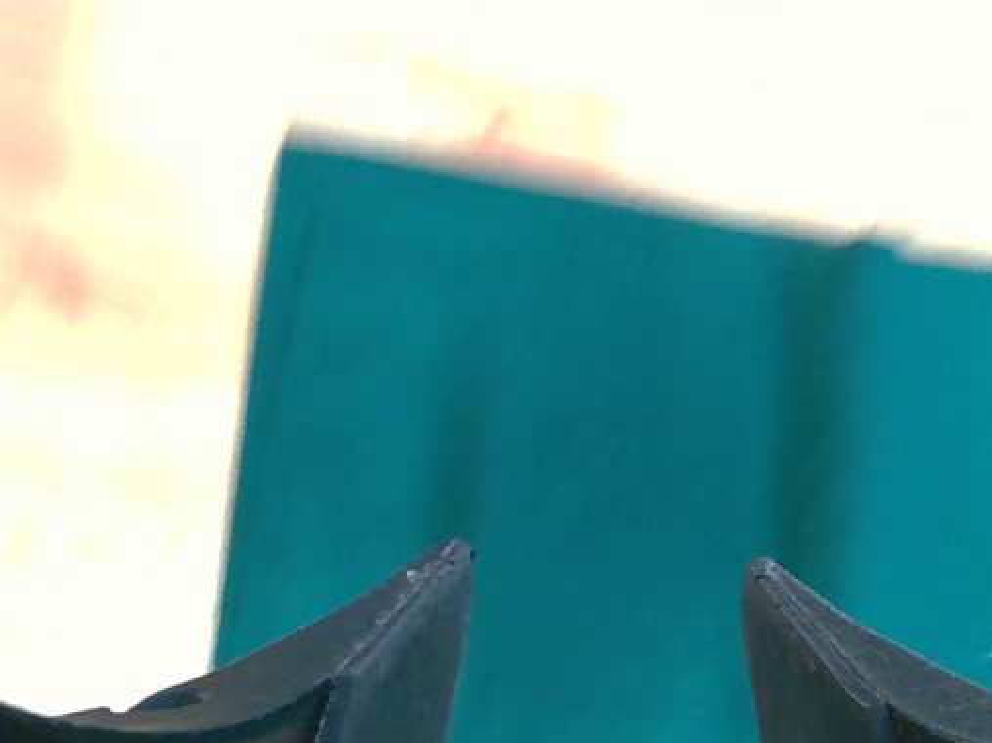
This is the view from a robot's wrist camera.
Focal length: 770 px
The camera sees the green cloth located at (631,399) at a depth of 30.2 centimeters.
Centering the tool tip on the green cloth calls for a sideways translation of 0.7 centimeters right.
